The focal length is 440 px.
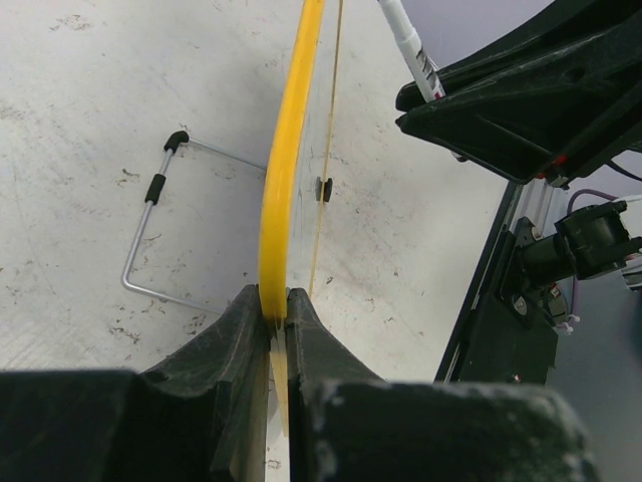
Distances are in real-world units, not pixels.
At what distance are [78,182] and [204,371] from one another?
11.98 inches

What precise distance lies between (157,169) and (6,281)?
0.148m

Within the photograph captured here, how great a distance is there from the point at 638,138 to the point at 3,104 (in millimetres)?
409

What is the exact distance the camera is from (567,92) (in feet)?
0.702

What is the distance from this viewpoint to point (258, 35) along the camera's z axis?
0.519m

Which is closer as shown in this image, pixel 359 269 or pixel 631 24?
pixel 631 24

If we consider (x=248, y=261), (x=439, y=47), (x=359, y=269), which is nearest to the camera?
(x=248, y=261)

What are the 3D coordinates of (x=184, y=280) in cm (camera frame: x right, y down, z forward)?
(-11.0, 3.2, 34.1)

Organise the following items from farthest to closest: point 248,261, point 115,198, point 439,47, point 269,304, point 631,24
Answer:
point 439,47, point 248,261, point 115,198, point 631,24, point 269,304

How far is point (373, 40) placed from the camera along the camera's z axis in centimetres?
67.5

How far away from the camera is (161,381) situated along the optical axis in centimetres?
6.8

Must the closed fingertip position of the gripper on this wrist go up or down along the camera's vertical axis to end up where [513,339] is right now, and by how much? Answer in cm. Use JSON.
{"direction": "down", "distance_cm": 10.7}

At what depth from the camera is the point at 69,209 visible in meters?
0.310

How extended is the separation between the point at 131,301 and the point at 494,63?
279mm

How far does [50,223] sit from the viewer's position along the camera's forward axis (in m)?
0.298

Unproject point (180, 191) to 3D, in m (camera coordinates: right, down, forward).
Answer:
(-0.123, -0.043, 0.371)

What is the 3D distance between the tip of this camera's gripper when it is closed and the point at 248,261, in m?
0.242

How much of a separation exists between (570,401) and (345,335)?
371mm

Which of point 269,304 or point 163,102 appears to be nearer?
point 269,304

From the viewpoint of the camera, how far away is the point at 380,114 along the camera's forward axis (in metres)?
0.602

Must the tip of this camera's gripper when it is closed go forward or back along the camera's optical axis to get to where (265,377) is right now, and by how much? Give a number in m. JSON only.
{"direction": "back", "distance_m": 0.041}

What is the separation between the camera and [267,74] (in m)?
0.499

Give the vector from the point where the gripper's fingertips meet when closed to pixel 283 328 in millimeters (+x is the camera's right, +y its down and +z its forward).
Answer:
(5, 5, -32)

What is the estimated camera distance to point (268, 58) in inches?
20.08

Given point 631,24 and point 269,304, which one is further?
point 631,24

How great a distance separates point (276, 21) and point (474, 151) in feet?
1.331

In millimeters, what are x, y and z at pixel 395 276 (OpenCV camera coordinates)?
(82, 40, 491)
